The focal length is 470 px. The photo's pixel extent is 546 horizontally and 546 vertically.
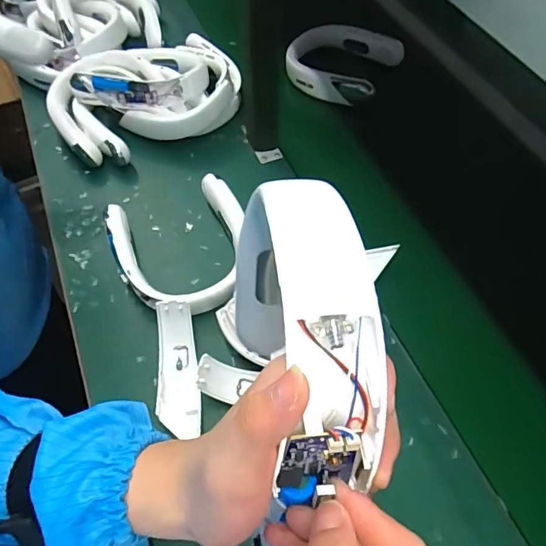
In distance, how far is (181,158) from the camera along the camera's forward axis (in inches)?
31.33

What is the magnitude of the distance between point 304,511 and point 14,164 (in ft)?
3.519

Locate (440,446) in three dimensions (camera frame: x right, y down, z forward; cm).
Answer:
(19.6, 20.2, 54.9)

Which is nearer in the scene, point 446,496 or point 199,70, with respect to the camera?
point 446,496

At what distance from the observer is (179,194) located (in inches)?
29.37

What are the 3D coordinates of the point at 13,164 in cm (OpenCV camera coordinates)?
(-57.9, -24.3, 103.7)

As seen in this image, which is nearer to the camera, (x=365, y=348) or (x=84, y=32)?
(x=365, y=348)

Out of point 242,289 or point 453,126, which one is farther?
point 453,126

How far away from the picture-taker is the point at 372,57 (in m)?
0.948

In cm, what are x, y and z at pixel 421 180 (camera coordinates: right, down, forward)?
(29.0, -18.2, 90.0)

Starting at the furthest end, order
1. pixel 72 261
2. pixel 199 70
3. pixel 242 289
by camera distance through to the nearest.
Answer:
pixel 199 70 → pixel 72 261 → pixel 242 289

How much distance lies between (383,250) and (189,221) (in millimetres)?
296

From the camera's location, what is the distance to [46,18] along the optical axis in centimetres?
92.4

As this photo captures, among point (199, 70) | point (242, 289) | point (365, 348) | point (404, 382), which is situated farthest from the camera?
point (199, 70)

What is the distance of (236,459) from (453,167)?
32.10 inches

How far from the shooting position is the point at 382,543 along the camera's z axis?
0.196 meters

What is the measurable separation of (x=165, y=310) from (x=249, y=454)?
0.437 meters

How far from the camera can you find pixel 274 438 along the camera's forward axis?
0.170 m

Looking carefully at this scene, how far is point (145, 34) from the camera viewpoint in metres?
0.981

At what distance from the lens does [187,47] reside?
87.4 centimetres

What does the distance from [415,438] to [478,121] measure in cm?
54.7

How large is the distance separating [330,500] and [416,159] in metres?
0.789

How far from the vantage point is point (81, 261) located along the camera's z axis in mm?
681
